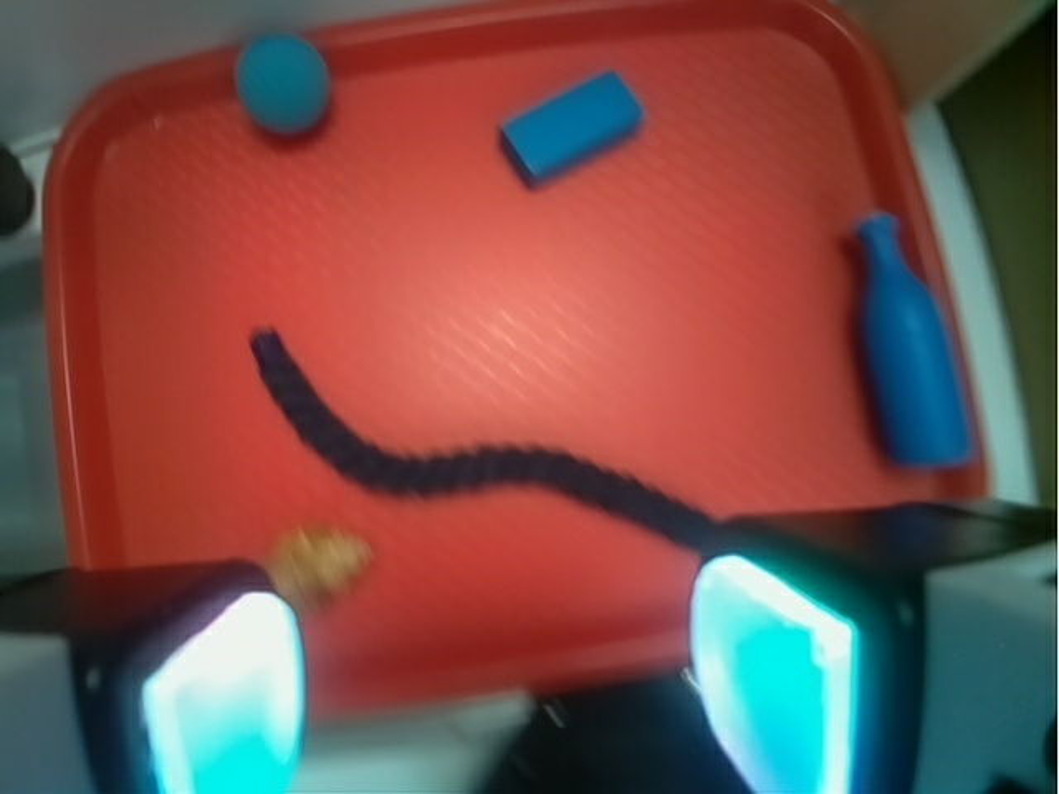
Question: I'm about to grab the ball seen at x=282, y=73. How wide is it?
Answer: Something like 0.040 m.

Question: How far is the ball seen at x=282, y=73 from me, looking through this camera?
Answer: Close to 0.232 m.

